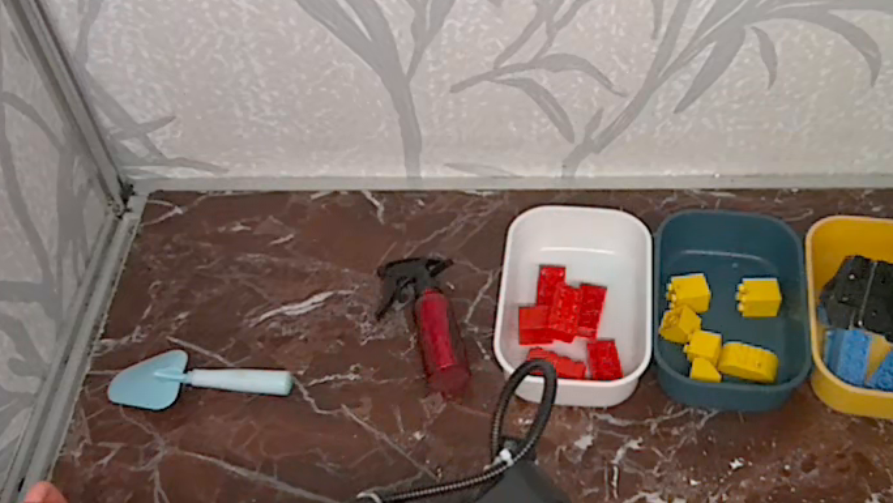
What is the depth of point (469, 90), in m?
1.167
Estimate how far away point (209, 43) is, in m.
1.106
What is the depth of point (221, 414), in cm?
102.7
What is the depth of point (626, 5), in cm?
108.2
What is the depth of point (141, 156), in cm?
123.4
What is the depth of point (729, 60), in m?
1.142
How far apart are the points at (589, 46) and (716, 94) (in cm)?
17.5
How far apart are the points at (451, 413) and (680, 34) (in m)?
0.507
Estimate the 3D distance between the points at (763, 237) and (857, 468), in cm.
27.4
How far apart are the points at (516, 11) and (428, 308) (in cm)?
34.9
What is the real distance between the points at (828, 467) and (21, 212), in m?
0.916
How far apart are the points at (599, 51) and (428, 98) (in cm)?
21.7
